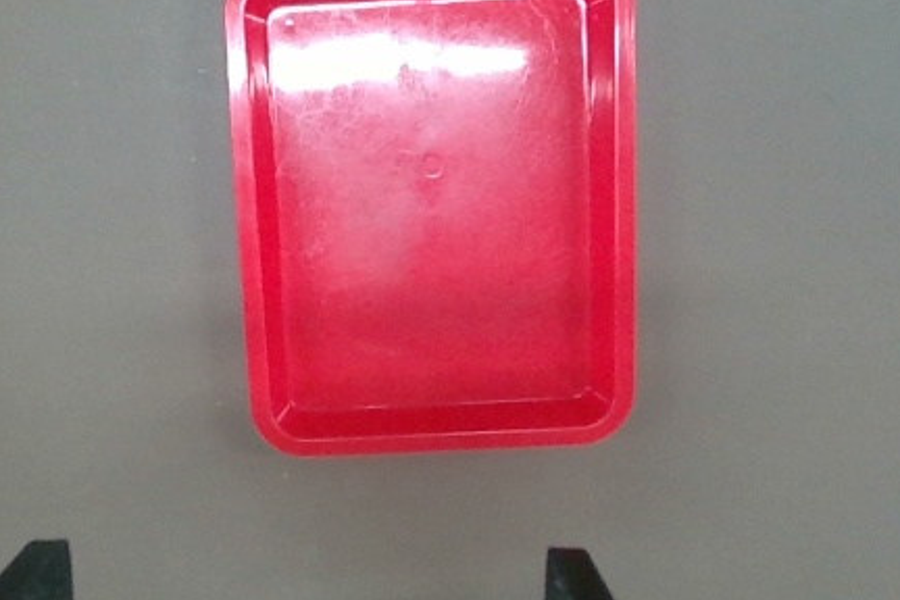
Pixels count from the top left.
What is the distance that the fingertips are from the plain red tray at (432, 101)?
[A] 258 millimeters
[B] 720 millimeters
[C] 1201 millimeters
[D] 431 millimeters
D
